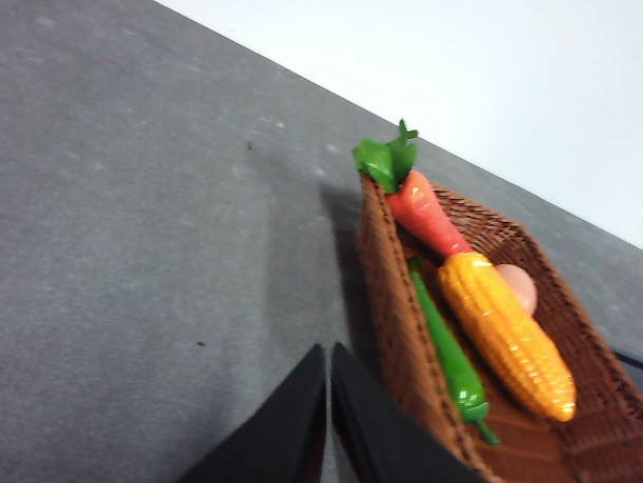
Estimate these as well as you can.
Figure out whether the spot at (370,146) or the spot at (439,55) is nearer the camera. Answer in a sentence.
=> That would be the spot at (370,146).
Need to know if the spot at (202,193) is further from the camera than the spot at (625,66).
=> No.
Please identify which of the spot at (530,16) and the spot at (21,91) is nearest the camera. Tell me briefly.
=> the spot at (21,91)
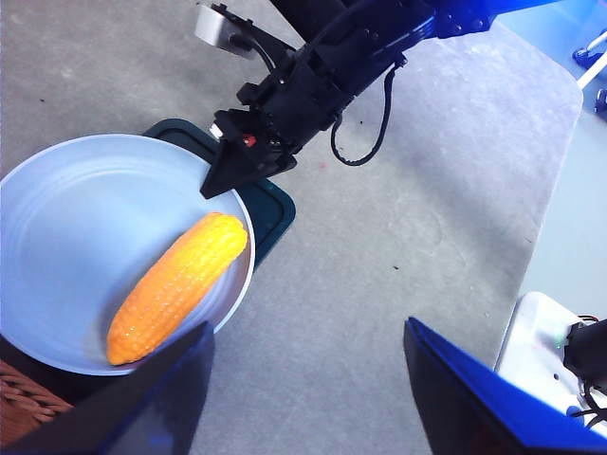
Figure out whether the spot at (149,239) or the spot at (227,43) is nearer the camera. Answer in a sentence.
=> That would be the spot at (227,43).
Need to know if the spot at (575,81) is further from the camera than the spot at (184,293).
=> Yes.
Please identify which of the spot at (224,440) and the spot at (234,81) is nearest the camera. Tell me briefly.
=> the spot at (224,440)
